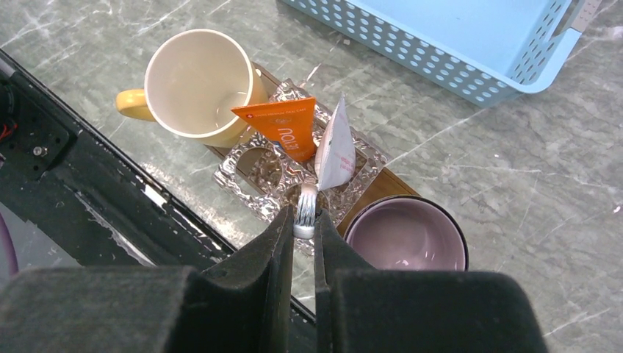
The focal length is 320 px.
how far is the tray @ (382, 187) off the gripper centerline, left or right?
right 2.7 inches
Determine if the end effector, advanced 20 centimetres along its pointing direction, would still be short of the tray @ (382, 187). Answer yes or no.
no
